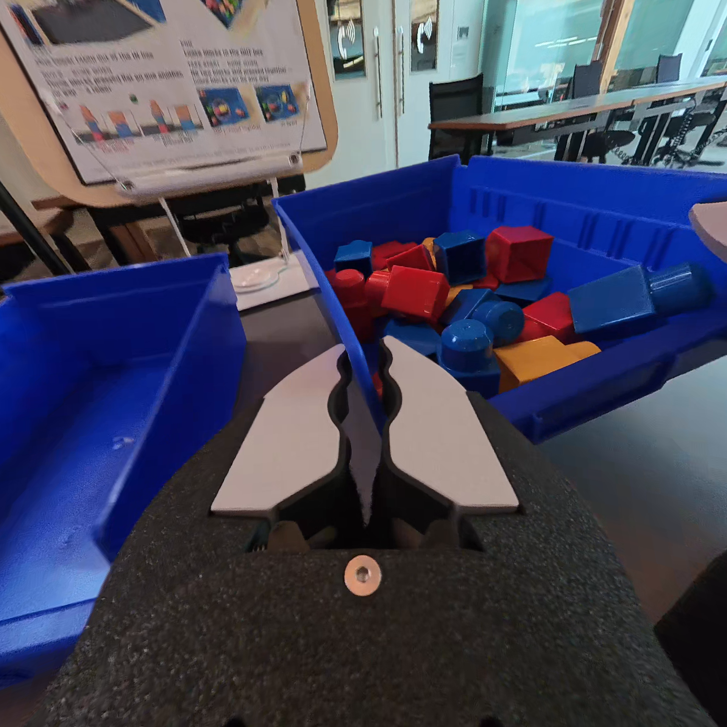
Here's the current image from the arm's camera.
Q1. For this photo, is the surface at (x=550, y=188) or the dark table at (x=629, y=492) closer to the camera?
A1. the dark table at (x=629, y=492)

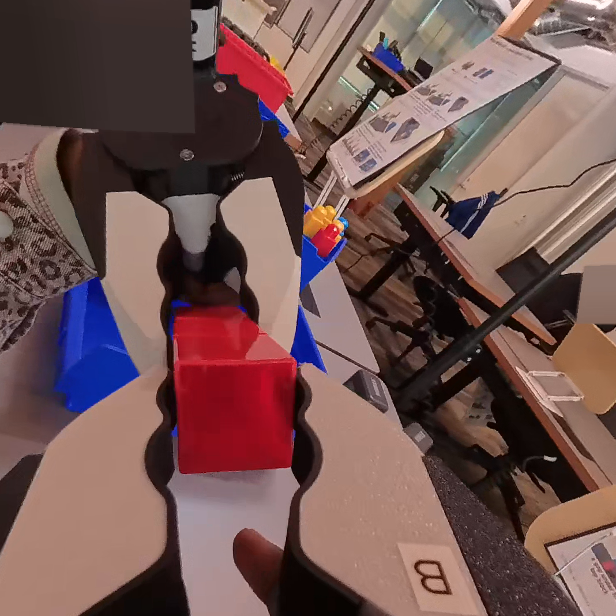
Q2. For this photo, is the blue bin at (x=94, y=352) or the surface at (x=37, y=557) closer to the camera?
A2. the surface at (x=37, y=557)

